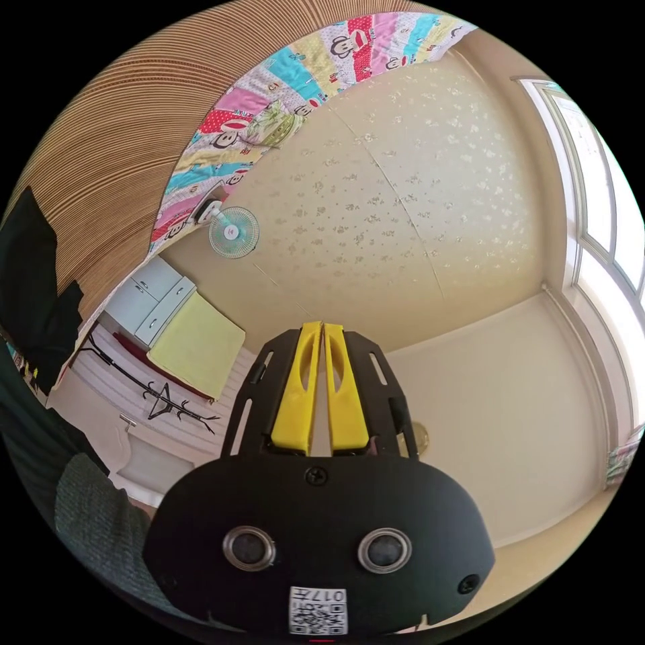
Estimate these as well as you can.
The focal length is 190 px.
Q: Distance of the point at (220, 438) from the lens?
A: The estimated depth of the point at (220, 438) from the camera is 2.15 m.
